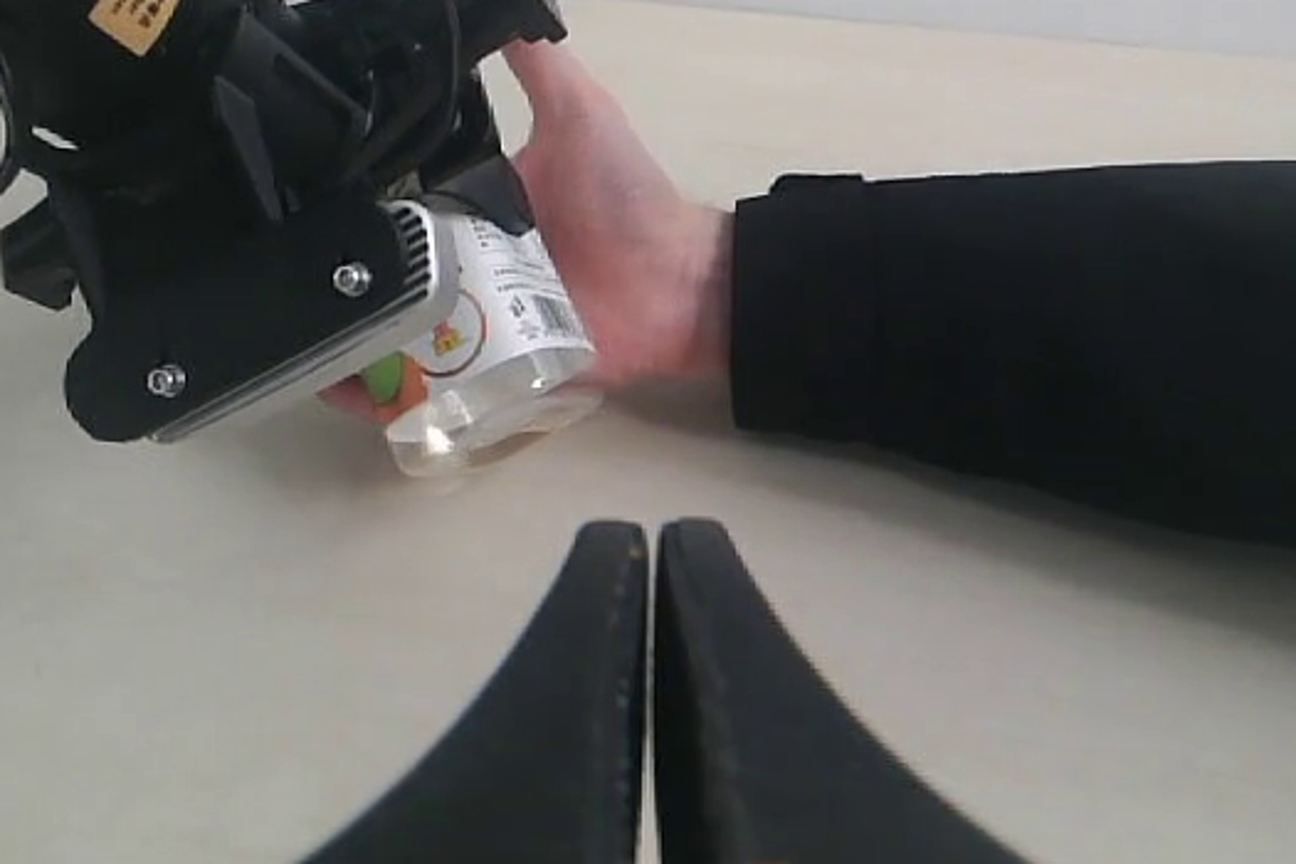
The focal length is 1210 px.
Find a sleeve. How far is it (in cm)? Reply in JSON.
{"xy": [1094, 332], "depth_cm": 35.6}
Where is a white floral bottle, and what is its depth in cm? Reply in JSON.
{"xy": [490, 346], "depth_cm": 31.6}
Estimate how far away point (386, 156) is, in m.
0.294
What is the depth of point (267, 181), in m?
0.256
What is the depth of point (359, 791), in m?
0.333
